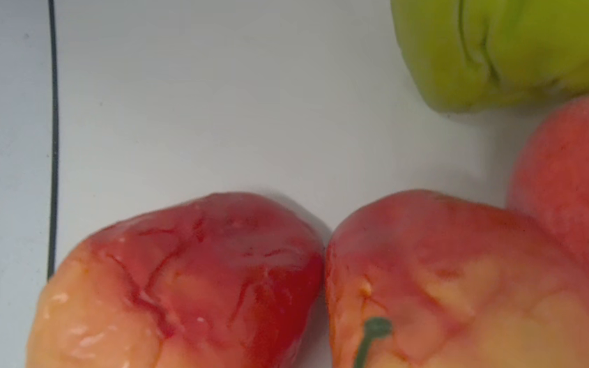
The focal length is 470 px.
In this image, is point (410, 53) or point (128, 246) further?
point (410, 53)

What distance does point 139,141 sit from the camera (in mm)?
163

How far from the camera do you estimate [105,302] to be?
85 mm

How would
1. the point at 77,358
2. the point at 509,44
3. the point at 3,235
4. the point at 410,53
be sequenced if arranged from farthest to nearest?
the point at 3,235, the point at 410,53, the point at 509,44, the point at 77,358

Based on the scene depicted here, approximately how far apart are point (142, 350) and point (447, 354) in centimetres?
5.5

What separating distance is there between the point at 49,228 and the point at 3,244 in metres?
0.018

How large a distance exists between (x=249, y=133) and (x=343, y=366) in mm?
87

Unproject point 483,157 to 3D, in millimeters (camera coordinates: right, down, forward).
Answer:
(54, -5, 139)

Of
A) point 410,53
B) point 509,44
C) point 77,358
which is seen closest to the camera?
point 77,358

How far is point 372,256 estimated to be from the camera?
97 millimetres

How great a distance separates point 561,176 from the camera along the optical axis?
106 millimetres

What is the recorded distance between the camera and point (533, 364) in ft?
0.249

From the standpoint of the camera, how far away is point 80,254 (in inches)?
3.62

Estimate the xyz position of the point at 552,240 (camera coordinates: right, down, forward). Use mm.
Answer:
(55, 12, 100)

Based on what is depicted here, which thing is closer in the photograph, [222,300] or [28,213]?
[222,300]

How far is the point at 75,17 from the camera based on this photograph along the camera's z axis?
191 mm

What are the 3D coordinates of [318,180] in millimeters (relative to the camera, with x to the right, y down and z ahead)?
(8, 0, 145)

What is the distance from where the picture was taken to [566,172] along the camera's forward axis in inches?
4.18

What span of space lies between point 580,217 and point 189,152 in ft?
0.364

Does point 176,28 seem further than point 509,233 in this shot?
Yes

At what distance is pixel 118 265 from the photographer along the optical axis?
0.294 feet

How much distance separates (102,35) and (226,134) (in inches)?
2.60
